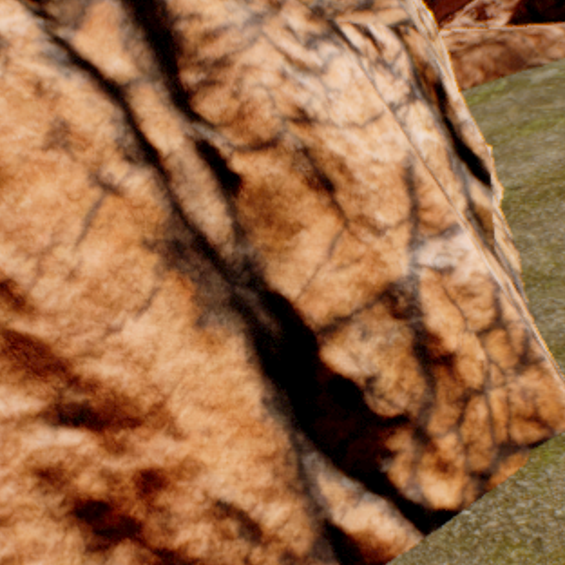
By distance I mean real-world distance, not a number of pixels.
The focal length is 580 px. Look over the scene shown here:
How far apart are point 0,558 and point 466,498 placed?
4.80 metres

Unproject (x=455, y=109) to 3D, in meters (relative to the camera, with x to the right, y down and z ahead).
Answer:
(2.27, -2.27, 8.64)

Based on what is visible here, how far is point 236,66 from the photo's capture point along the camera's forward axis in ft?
20.5

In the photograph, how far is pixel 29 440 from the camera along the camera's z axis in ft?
15.7

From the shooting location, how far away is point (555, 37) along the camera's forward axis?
1841 centimetres

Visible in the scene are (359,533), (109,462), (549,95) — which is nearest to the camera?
(109,462)

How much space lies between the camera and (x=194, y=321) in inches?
218

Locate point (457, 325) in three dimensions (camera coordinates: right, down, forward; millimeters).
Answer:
(1920, 525, 6833)

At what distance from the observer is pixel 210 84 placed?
6.15 meters

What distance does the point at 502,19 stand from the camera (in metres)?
21.8

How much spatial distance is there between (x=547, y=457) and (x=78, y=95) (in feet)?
20.6

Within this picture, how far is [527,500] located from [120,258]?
495 cm

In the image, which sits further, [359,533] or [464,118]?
[464,118]

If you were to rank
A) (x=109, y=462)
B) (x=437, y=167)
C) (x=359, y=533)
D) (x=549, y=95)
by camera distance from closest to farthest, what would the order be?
(x=109, y=462) → (x=359, y=533) → (x=437, y=167) → (x=549, y=95)

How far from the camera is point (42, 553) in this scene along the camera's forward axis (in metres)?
4.58

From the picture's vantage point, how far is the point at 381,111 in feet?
23.5

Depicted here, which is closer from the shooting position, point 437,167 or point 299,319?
point 299,319

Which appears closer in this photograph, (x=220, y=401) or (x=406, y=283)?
(x=220, y=401)

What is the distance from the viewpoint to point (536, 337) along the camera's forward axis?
762 cm

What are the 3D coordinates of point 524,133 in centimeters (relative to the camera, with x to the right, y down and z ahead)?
(531, -323, 1447)

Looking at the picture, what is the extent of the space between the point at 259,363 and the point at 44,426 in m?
2.14

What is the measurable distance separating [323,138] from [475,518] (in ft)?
14.4

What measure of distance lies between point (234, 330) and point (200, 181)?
4.89ft
